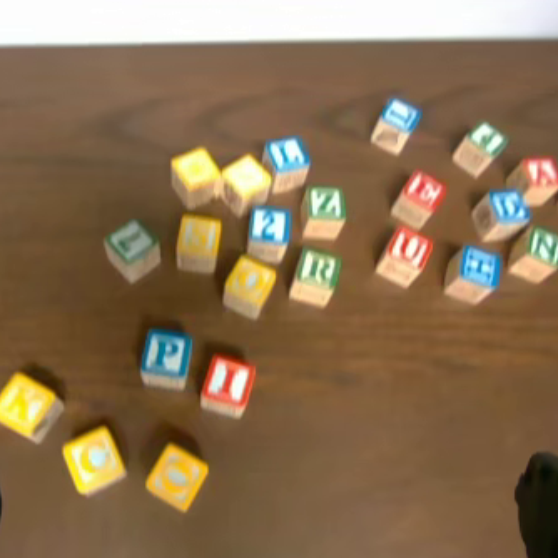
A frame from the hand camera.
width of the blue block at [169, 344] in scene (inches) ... 1.2
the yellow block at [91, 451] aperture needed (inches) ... 1.2
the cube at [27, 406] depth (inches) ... 13.5
